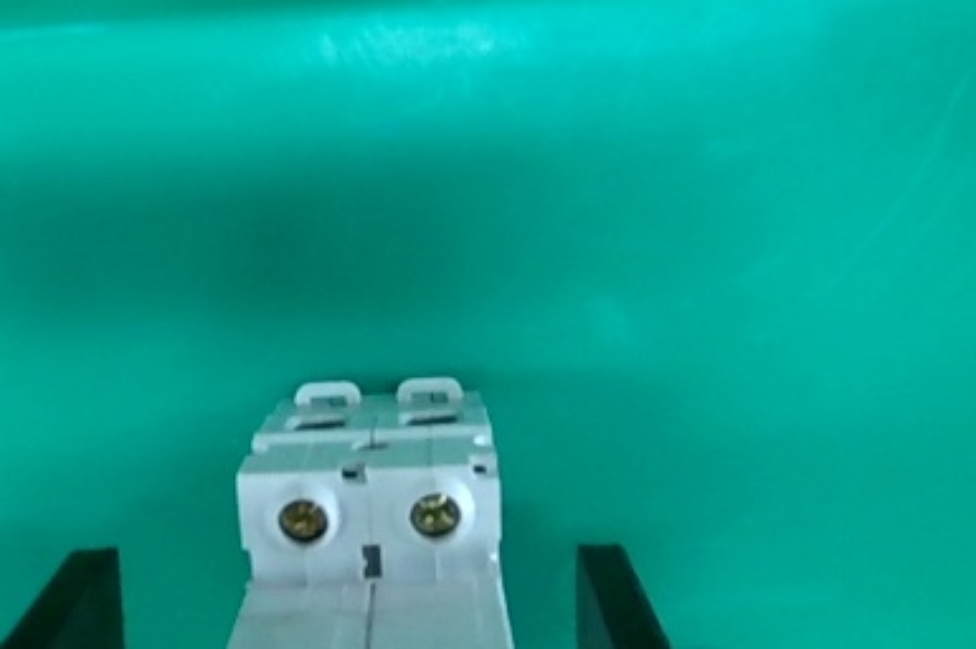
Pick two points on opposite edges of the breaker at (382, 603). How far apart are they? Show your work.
Real size ≈ 3.6 cm
Endpoints: (242, 603), (505, 603)
Apparent size = 505 - 242 = 263 px
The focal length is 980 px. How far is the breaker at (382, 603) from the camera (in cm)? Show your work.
Distance from the camera = focal length × real size / apparent size = 980 × 3.6 / 263 = 13.4 cm
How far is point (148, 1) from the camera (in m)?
0.162
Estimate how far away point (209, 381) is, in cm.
17.3
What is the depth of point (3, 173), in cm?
16.9
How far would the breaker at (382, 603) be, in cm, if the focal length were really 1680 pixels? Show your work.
Distance from the camera = focal length × real size / apparent size = 1680 × 3.6 / 263 = 23.0 cm
